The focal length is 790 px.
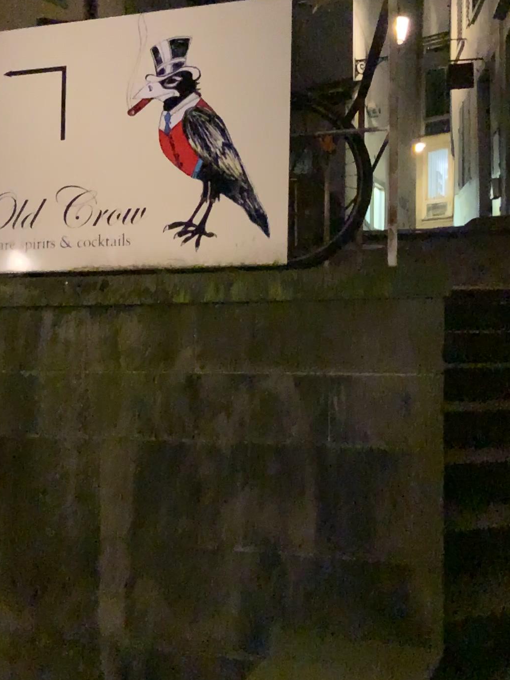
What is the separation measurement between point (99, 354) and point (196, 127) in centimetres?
85

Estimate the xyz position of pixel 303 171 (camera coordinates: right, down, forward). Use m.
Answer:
(0.17, -0.59, 2.81)

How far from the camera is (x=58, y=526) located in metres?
2.79

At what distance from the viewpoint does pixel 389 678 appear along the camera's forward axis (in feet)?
7.29

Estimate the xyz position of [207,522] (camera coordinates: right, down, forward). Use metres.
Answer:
(-0.16, 0.62, 2.66)

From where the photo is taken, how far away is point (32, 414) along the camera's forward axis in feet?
9.25

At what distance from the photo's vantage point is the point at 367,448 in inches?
98.9

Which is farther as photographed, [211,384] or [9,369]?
[9,369]

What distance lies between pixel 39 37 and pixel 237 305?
4.18ft

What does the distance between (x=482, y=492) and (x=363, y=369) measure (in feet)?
3.88

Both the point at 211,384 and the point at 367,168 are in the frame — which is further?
the point at 367,168

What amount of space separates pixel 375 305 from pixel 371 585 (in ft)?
2.90

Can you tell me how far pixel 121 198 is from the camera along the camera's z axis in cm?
280

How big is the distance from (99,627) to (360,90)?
233 centimetres

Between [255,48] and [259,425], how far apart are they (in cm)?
127

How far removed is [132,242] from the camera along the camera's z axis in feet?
9.12

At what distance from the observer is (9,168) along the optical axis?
292 centimetres

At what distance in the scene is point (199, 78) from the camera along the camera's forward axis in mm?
2748

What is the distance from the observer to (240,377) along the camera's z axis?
8.60ft

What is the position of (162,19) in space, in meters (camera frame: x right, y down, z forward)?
(-0.33, -1.13, 2.81)
